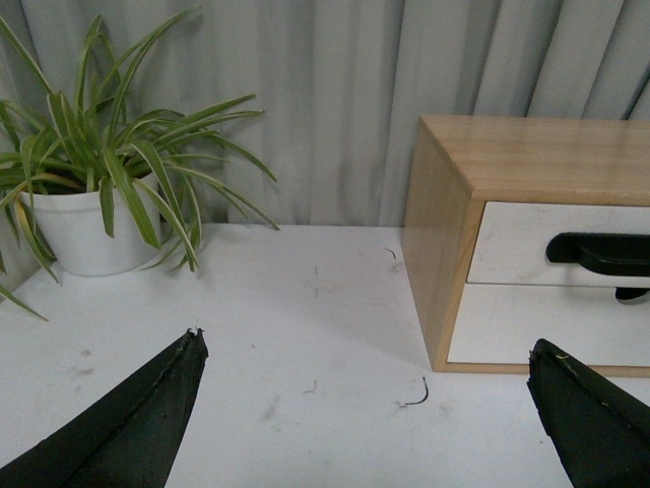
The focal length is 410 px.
<question>Compared with pixel (271, 433), is the white pot at (76, 229) closer to the camera?</question>
<answer>No.</answer>
<question>What's the depth to pixel (381, 223)? (in centimeters) Leave out the unit.</question>
<answer>71.0</answer>
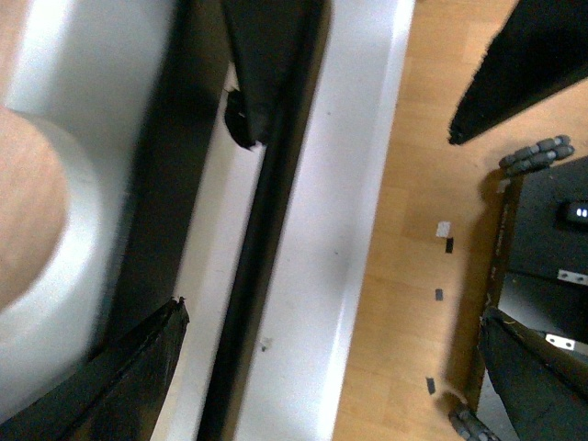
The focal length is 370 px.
<question>Compared with the handle at (262, 239), is pixel (546, 161) closer to the camera?</question>
<answer>No.</answer>
<question>What's the depth to pixel (265, 266)? (in centimeters) Leave out the unit.</question>
<answer>8.5</answer>
